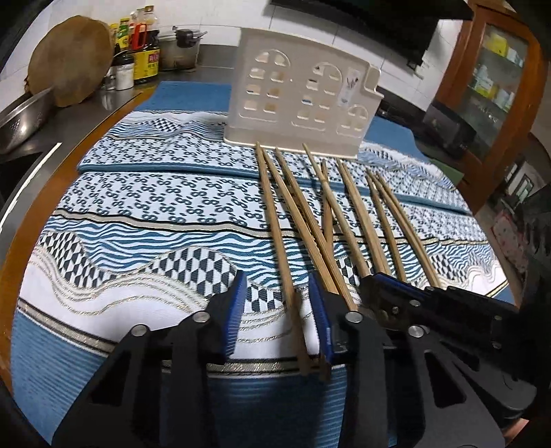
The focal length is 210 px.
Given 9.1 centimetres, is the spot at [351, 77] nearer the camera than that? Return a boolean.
False

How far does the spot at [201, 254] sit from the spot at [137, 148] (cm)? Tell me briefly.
About 16.3 centimetres, straight-line.

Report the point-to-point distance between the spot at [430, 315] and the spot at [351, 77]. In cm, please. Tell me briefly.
Roughly 23.9 centimetres in a straight line.

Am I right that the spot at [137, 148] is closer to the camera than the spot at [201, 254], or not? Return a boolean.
False

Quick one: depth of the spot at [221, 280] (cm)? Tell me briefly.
Maybe 13.1 centimetres.

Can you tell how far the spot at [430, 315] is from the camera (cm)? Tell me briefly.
The spot at [430, 315] sits about 9.1 centimetres away.

